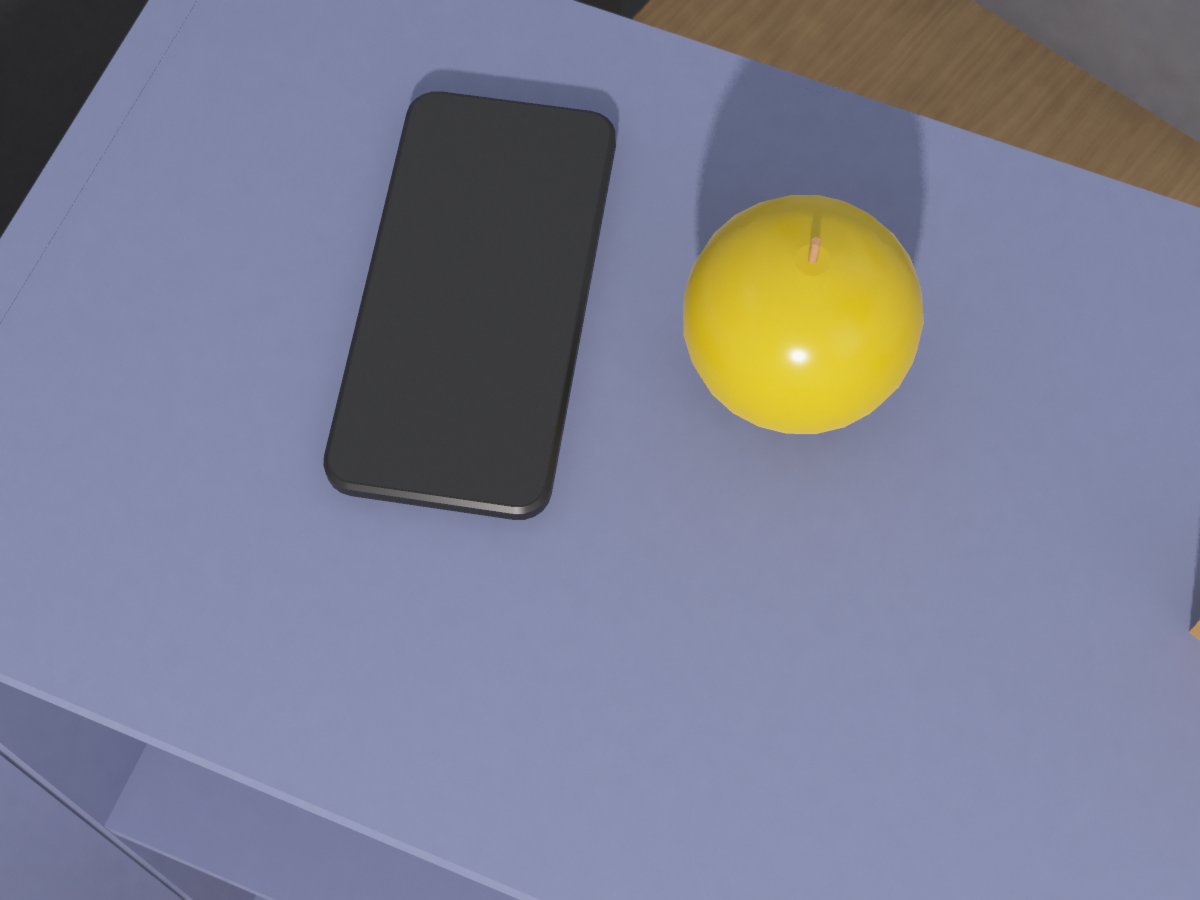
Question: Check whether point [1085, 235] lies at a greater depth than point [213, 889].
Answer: Nope.

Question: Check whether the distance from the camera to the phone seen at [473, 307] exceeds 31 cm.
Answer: Yep.

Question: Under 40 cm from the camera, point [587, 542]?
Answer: Nope.

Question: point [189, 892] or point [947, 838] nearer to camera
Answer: Point [947, 838].

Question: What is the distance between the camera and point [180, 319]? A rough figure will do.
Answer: 57 cm.

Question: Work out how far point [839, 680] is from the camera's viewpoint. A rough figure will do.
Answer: 52 cm.

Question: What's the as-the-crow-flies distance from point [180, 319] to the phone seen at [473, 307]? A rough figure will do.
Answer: 9 cm.

